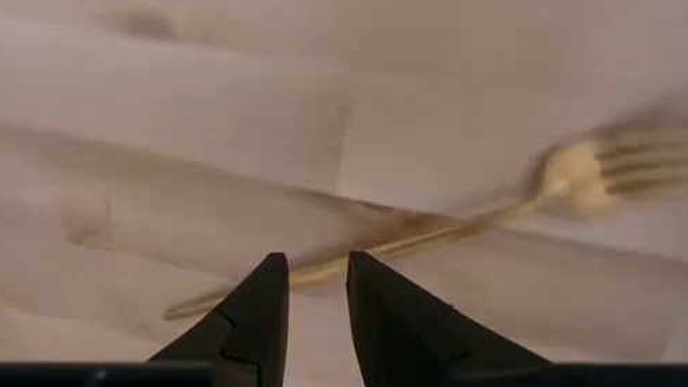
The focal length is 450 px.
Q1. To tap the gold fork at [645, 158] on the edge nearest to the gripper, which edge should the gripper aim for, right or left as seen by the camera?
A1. left

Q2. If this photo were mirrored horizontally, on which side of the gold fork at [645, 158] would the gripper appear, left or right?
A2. right

